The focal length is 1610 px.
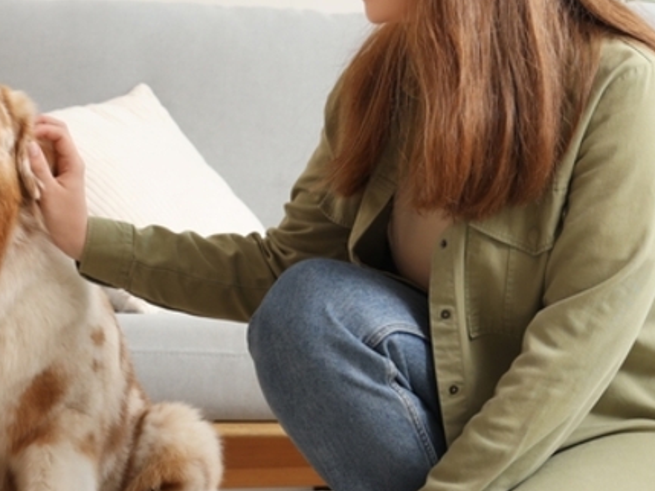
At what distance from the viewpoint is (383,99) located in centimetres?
190

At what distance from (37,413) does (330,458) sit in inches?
13.6

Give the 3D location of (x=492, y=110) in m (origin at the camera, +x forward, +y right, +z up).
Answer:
(1.72, 0.18, 0.14)

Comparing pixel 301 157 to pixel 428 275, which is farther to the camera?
pixel 301 157

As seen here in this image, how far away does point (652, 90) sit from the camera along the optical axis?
174 cm

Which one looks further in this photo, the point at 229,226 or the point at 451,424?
the point at 229,226

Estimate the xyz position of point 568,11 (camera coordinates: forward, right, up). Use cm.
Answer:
(181, 27, 26)

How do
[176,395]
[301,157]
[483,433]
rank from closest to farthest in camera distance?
[483,433]
[176,395]
[301,157]

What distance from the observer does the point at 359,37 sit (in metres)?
3.34

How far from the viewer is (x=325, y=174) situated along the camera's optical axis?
2.01m

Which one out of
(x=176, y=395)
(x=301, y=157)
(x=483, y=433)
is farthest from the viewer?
(x=301, y=157)

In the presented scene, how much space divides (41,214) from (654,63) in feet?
2.44

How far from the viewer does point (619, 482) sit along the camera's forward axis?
1697 millimetres

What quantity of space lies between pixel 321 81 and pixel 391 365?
1594mm

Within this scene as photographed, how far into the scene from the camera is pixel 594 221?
66.6 inches

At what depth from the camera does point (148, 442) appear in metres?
2.05

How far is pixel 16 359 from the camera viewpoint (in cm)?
186

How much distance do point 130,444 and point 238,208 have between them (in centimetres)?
99

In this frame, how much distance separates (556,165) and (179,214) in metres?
1.19

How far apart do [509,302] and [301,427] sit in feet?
0.90

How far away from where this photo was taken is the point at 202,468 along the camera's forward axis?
205 centimetres

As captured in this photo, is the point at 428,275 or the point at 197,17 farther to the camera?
the point at 197,17

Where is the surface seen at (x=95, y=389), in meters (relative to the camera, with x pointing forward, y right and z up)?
(1.92, -0.28, -0.17)
